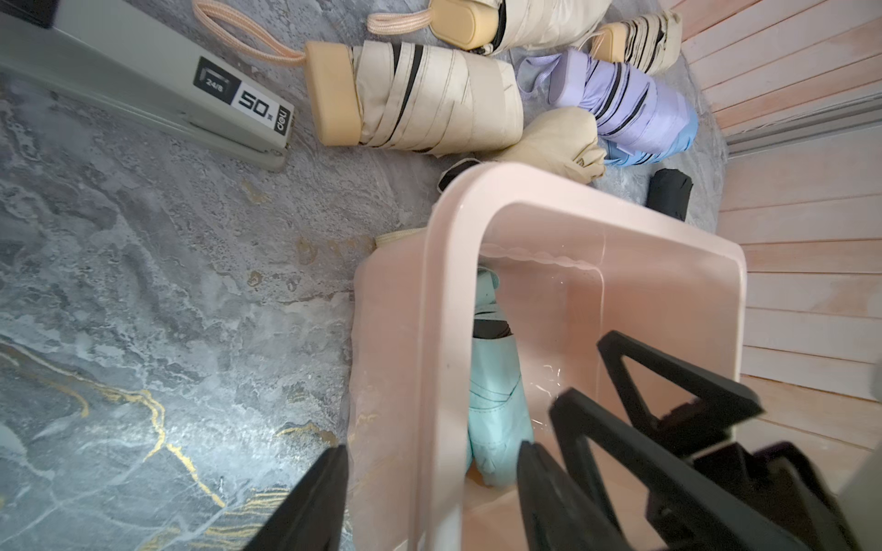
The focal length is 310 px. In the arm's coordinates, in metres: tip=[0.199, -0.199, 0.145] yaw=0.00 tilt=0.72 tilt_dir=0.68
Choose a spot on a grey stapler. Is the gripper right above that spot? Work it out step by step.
Grey stapler: at (142, 96)
Going straight down, the gripper lands at: (320, 356)
Error right in the image: about -0.079 m
Error up in the image: about 0.126 m
Image right, in the arm's axes = (cos(yaw), sin(yaw)) = (cos(0.00), sin(0.00)) = (1.000, 0.000)
Image up, in the arm's axes = (-sin(yaw), cos(yaw)) = (0.000, 1.000)
Move = error right * image right + error up * image up = -0.079 * (1.000, 0.000) + 0.126 * (0.000, 1.000) = (-0.079, 0.126) m
Target = tip + move = (0.199, -0.199) + (-0.079, 0.126) = (0.120, -0.073) m
Length of the move = sqrt((-0.079)^2 + 0.126^2) = 0.149 m
Lined up (within 0.02 m)? 0.149 >= 0.02, so no
